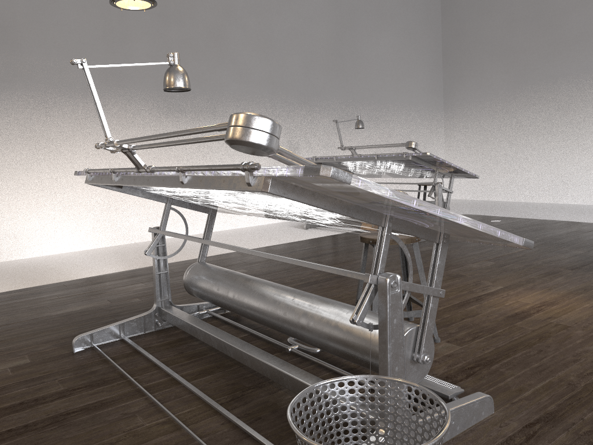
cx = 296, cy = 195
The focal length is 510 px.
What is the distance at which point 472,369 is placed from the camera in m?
2.17

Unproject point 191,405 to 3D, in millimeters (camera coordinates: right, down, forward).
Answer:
(-400, 804, 1962)

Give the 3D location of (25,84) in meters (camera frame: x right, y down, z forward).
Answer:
(-2.85, -1.16, 5.38)

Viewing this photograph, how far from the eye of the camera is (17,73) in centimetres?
533

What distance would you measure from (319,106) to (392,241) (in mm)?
5587

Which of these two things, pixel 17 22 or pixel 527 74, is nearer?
pixel 17 22

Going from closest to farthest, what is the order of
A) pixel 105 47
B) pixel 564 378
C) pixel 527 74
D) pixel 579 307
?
pixel 564 378, pixel 579 307, pixel 105 47, pixel 527 74

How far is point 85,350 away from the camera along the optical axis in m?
2.62

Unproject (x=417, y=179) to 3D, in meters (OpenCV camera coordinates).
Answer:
(2.18, -0.29, 9.24)

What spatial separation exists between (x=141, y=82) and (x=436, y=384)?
5.28 m

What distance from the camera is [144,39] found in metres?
6.14

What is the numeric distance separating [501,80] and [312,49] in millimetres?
3379

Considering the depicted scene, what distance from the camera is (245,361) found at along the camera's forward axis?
83.8 inches

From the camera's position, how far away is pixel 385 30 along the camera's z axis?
863 cm

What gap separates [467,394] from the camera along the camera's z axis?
6.39ft

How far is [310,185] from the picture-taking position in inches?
50.1

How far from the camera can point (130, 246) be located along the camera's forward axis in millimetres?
5893

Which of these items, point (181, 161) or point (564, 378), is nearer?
point (564, 378)

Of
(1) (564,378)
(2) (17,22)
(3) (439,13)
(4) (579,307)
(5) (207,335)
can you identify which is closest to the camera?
(1) (564,378)

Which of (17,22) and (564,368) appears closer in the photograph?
(564,368)

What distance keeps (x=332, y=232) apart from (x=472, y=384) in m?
4.20

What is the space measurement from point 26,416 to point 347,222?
143 centimetres

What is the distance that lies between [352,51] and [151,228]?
6.20m
